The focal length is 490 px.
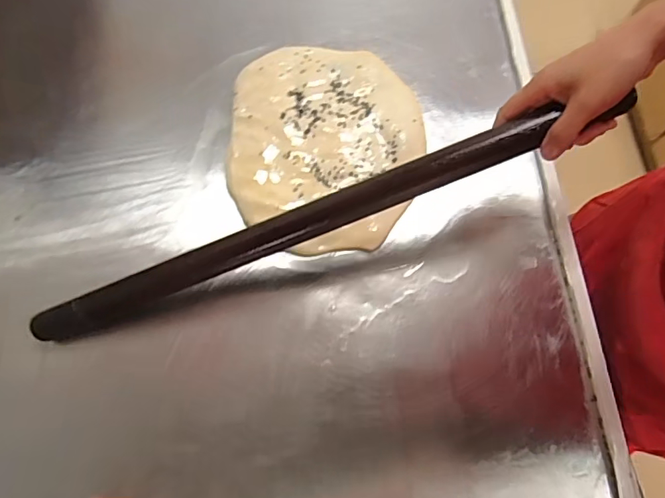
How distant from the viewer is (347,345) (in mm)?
505

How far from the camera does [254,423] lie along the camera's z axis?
1.581 feet

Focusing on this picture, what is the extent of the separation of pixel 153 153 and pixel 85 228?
11.7 cm

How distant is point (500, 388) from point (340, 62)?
1.376 feet

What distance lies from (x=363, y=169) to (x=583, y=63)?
239mm

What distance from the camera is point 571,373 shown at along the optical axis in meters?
0.515

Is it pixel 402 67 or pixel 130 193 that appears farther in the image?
pixel 402 67

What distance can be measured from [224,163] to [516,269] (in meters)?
0.353

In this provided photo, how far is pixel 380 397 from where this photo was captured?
1.631 ft

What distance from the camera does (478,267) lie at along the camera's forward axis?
536 millimetres

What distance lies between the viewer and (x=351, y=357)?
1.649 feet

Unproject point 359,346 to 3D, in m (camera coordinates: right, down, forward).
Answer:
(0.028, 0.101, 0.506)

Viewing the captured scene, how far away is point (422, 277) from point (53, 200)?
1.396ft

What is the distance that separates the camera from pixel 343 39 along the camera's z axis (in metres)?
0.629

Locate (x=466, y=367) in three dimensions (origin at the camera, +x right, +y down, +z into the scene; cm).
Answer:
(14.1, 12.5, 51.2)

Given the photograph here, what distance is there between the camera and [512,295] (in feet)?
1.747

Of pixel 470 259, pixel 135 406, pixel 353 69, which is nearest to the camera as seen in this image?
pixel 135 406

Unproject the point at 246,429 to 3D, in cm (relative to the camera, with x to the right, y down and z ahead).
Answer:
(-8.5, 17.7, 47.9)

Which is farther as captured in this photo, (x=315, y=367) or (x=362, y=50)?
(x=362, y=50)

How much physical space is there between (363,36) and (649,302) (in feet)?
1.469

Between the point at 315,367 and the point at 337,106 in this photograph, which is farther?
the point at 337,106

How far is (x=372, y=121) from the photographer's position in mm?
570

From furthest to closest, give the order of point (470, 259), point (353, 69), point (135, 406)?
1. point (353, 69)
2. point (470, 259)
3. point (135, 406)
